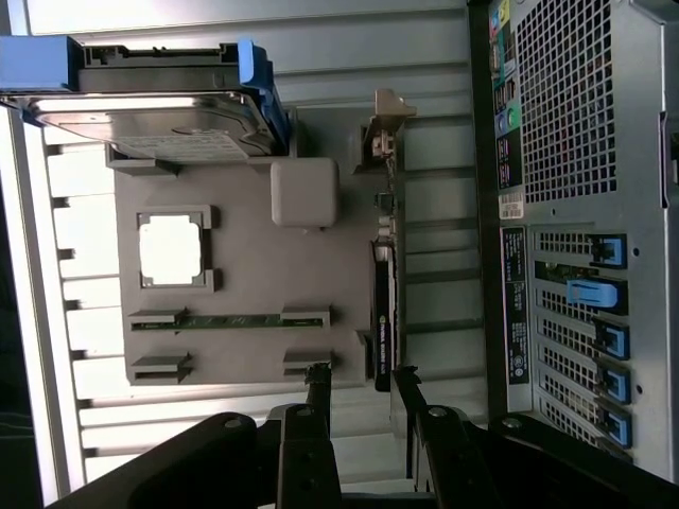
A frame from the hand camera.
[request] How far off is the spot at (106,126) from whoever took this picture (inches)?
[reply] 7.6
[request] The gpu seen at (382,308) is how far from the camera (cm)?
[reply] 24.9
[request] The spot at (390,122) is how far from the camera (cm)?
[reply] 21.2
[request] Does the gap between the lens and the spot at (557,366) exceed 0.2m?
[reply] Yes
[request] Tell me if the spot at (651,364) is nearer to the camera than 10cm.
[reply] No
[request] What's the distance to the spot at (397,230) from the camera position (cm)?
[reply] 24.7
